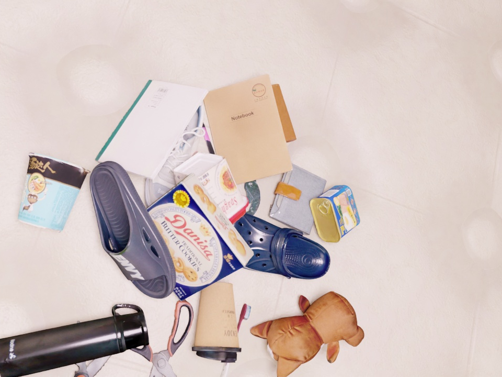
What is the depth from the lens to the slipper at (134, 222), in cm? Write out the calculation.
Edge pixels: (94, 168), (164, 298)
Real size parallel to the image plane ≈ 26.1 cm
Size in pixels = √((164 - 94)² + (298 - 168)²) = 148 px
Focal length ≈ 480 px
Distance from the camera = focal length × real size / size in pixels = 480 × 26.1 / 148 = 84.6 cm
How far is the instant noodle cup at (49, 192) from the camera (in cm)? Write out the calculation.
Edge pixels: (59, 159), (41, 227)
Real size parallel to the image plane ≈ 12.4 cm
Size in pixels = √((59 - 41)² + (227 - 159)²) = 70 px
Distance from the camera = focal length × real size / size in pixels = 480 × 12.4 / 70 = 85.0 cm
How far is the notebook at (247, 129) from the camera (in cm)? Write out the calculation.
Edge pixels: (234, 83), (259, 179)
Real size parallel to the image plane ≈ 20.5 cm
Size in pixels = √((259 - 234)² + (179 - 83)²) = 99 px
Distance from the camera = focal length × real size / size in pixels = 480 × 20.5 / 99 = 99.4 cm
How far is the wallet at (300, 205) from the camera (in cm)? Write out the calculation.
Edge pixels: (306, 170), (288, 225)
Real size parallel to the image plane ≈ 12.5 cm
Size in pixels = √((306 - 288)² + (225 - 170)²) = 58 px
Distance from the camera = focal length × real size / size in pixels = 480 × 12.5 / 58 = 103.4 cm
